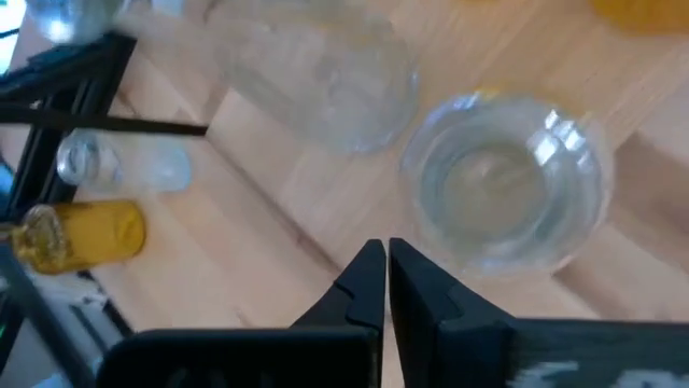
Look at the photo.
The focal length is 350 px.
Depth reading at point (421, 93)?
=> 182 millimetres
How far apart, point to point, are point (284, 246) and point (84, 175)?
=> 157 millimetres
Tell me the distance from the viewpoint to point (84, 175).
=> 257 millimetres
